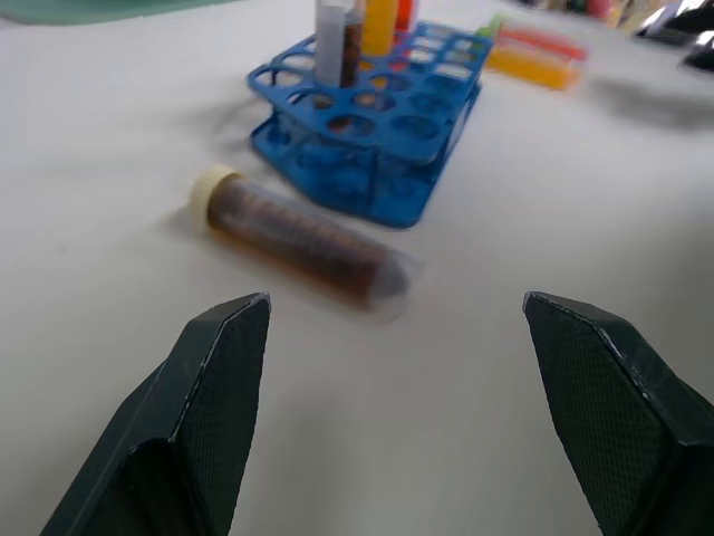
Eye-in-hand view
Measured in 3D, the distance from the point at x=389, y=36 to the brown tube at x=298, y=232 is 20.2 cm.
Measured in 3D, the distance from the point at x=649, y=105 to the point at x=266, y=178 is 40.6 cm.
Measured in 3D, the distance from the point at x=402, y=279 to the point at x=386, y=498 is 9.7 cm.
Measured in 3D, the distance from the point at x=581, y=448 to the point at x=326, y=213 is 19.1 cm.
